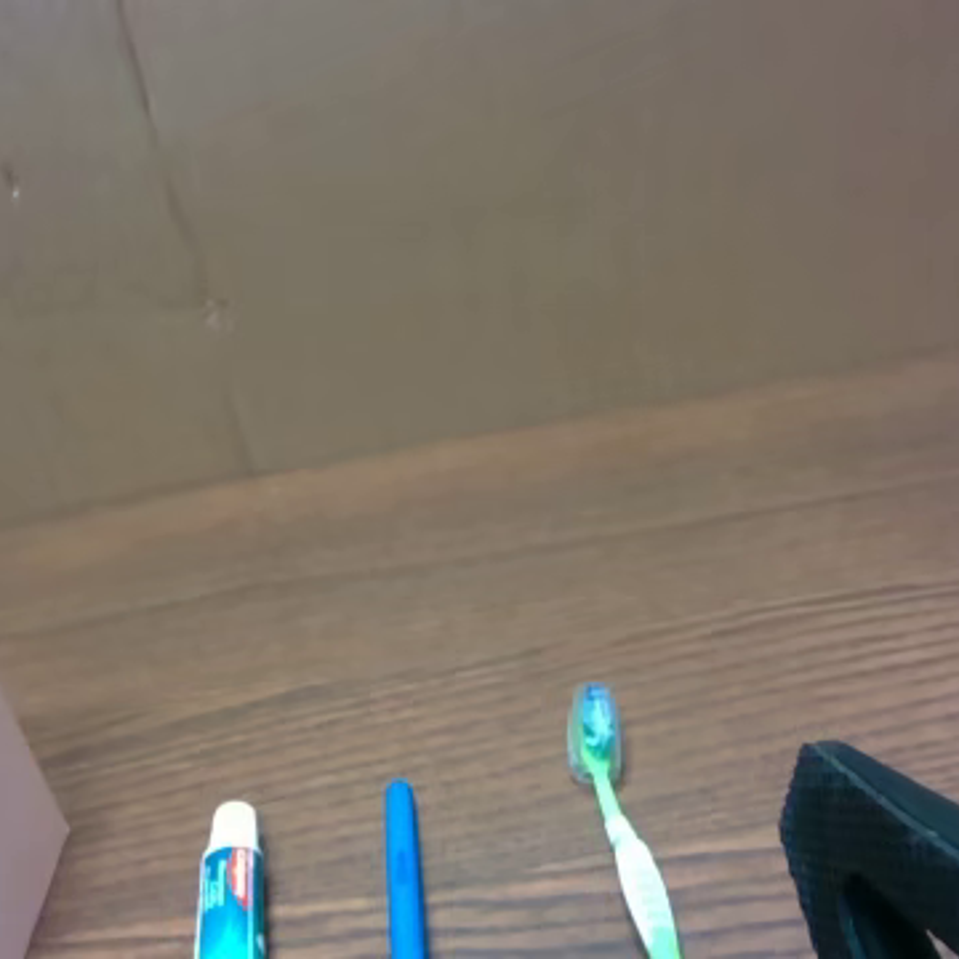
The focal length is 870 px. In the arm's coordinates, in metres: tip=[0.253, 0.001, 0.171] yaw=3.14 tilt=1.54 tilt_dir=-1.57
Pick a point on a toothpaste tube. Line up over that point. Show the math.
Toothpaste tube: at (230, 869)
Going straight down, the gripper lands: below the image
Error right in the image ~ -0.080 m
Error up in the image ~ 0.136 m
Image right, in the arm's axes = (cos(yaw), sin(yaw)) = (cos(3.14), sin(3.14)) = (-1.000, 0.002)
Image up, in the arm's axes = (-sin(yaw), cos(yaw)) = (-0.002, -1.000)
Move = error right * image right + error up * image up = -0.080 * (-1.000, 0.002) + 0.136 * (-0.002, -1.000) = (0.080, -0.136) m
Goal = tip + move = (0.253, 0.001) + (0.080, -0.136) = (0.333, -0.135) m
Distance to move = sqrt(0.080**2 + (-0.136)**2) = 0.158 m
Lined up before moving (within 0.02 m)? 0.158 >= 0.02, so no
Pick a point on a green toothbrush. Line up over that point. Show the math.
Green toothbrush: at (592, 731)
Going straight down, the gripper lands: below the image
Error right in the image ~ 0.054 m
Error up in the image ~ 0.179 m
Image right, in the arm's axes = (cos(yaw), sin(yaw)) = (cos(3.14), sin(3.14)) = (-1.000, 0.002)
Image up, in the arm's axes = (-sin(yaw), cos(yaw)) = (-0.002, -1.000)
Move = error right * image right + error up * image up = 0.054 * (-1.000, 0.002) + 0.179 * (-0.002, -1.000) = (-0.054, -0.179) m
Goal = tip + move = (0.253, 0.001) + (-0.054, -0.179) = (0.199, -0.178) m
Distance to move = sqrt((-0.054)**2 + (-0.179)**2) = 0.187 m
Lined up before moving (within 0.02 m)? 0.187 >= 0.02, so no
